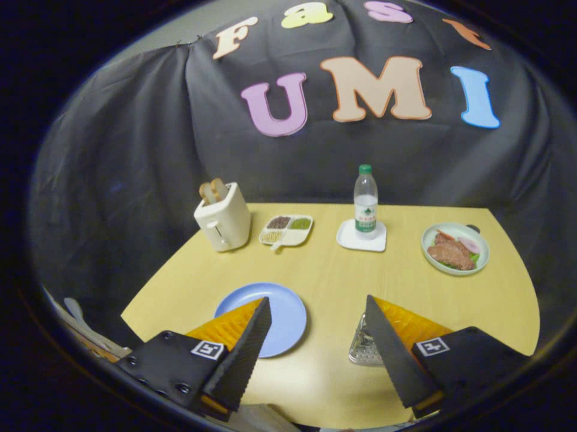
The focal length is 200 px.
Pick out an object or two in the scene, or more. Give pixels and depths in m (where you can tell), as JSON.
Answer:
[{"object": "white divided tray", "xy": [286, 230], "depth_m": 0.617}, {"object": "wire holder", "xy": [360, 349]}, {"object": "table", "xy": [347, 270], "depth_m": 0.437}, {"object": "bottle", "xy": [365, 204], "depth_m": 0.450}, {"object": "blue plate", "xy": [286, 312], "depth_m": 0.360}, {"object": "cream toaster", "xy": [223, 223], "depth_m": 0.554}]

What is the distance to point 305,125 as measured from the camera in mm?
631

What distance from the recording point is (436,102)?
0.377 meters

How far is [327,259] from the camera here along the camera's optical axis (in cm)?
48.5

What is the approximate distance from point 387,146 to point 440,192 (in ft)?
0.879

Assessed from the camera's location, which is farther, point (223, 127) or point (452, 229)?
point (223, 127)

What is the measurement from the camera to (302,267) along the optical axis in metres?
0.483

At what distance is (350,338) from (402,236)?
0.349m

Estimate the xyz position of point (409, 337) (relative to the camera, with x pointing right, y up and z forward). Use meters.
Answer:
(0.059, -0.073, 0.068)

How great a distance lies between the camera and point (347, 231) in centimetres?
55.9

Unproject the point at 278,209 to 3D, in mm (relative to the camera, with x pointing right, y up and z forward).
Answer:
(-40, 32, 787)

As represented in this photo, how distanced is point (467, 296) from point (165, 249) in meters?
1.218

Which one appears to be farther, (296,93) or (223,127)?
(223,127)

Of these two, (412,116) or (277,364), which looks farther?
(412,116)

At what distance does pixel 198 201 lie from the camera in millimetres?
1001

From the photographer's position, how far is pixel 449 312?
0.247 meters

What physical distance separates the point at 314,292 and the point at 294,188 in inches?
20.28

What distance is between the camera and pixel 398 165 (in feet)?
1.863
